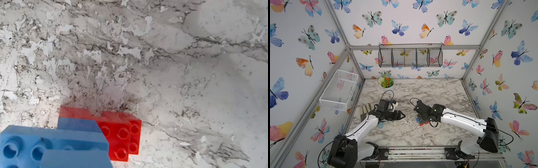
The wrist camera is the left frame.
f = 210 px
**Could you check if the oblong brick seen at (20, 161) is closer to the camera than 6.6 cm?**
no

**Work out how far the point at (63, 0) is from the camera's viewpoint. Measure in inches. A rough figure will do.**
9

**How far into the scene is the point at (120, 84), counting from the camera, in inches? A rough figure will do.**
10

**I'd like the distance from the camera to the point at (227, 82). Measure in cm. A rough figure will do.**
28

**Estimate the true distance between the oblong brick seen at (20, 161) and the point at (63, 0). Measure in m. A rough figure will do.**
0.17

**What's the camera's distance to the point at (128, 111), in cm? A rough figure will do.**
25

